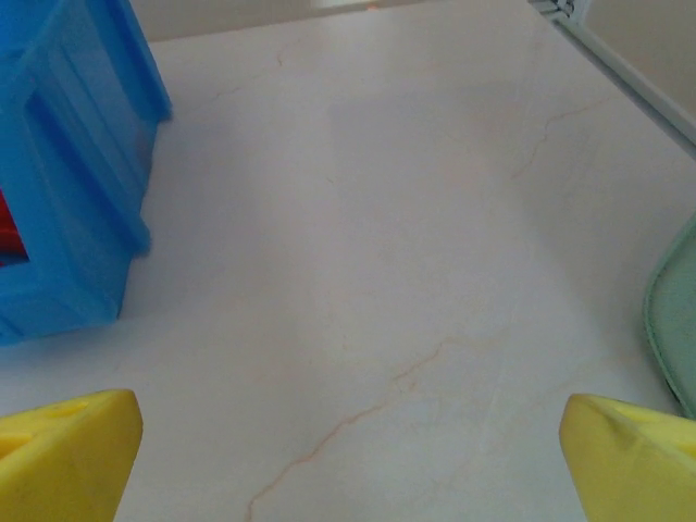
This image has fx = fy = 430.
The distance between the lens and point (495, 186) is 255 mm.
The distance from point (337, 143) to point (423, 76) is 104 mm.
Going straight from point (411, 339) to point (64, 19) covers 216 mm.
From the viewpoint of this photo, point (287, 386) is 187 mm away.
